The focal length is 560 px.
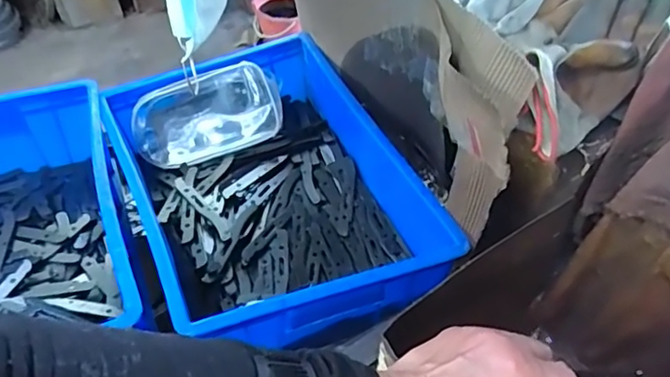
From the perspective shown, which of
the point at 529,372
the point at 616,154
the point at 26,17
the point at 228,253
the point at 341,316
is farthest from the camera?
the point at 26,17

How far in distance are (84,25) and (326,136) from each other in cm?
157.9

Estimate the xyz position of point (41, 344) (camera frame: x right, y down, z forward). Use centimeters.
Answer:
(-12.7, 6.7, 24.2)

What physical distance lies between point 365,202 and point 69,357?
1.632 feet

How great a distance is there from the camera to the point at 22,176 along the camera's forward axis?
0.759 metres

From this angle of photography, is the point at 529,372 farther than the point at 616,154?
No

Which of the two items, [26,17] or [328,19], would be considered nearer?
[328,19]

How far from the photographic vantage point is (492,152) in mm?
512

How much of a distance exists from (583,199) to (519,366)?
9.57 inches

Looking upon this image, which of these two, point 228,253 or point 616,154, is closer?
point 616,154

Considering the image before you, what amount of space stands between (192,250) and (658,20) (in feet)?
1.741

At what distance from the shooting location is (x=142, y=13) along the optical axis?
6.669ft

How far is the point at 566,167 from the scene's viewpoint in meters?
0.521

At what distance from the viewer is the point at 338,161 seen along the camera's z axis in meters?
0.756

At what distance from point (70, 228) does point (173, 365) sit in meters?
0.481

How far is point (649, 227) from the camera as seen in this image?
43.1 cm

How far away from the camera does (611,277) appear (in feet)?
1.617

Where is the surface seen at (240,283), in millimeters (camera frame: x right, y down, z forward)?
(-109, 109, 644)

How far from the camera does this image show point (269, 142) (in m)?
0.766

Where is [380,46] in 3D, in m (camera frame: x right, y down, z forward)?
(0.053, -0.164, 0.647)

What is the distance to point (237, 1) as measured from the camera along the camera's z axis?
6.677 feet

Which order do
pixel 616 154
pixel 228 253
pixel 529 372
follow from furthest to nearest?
pixel 228 253
pixel 616 154
pixel 529 372

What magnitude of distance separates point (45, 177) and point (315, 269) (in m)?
0.409
